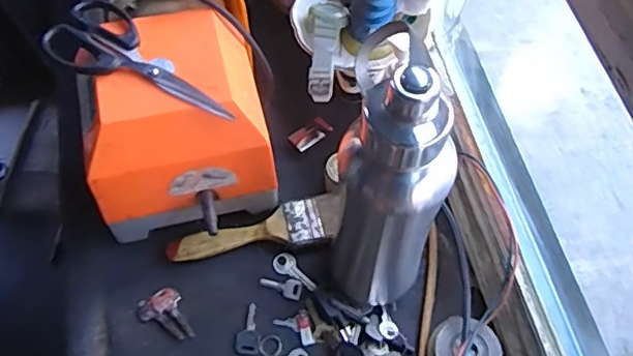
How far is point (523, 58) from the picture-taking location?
175.1 centimetres

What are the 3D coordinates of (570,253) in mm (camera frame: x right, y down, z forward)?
(601, 178, 1413)

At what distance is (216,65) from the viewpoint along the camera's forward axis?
18.86 inches

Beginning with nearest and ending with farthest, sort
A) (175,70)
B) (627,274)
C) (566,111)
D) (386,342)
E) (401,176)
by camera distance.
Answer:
1. (401,176)
2. (175,70)
3. (386,342)
4. (627,274)
5. (566,111)

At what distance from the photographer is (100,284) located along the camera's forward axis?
552mm

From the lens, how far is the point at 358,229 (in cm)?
50.3

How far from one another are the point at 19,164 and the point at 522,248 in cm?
98.5

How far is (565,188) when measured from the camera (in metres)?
1.519

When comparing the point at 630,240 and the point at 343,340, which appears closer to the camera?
the point at 343,340

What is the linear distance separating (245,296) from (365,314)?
113 millimetres

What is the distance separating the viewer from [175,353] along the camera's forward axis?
528 mm

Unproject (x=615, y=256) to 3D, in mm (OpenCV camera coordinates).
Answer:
(719, 187, 1432)

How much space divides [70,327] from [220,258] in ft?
0.474

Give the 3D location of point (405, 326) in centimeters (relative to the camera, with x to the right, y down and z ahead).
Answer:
(8.3, 13.7, 55.3)

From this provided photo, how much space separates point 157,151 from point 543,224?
31.9 cm

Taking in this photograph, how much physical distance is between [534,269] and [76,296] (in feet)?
1.337

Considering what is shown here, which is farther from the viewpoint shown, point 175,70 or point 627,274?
point 627,274

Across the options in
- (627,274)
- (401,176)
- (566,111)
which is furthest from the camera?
(566,111)

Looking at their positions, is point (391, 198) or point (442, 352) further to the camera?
point (442, 352)

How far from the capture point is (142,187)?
497mm

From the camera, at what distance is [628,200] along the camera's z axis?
146.5 cm

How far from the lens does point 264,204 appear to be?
583 millimetres

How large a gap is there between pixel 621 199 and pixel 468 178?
42.44 inches
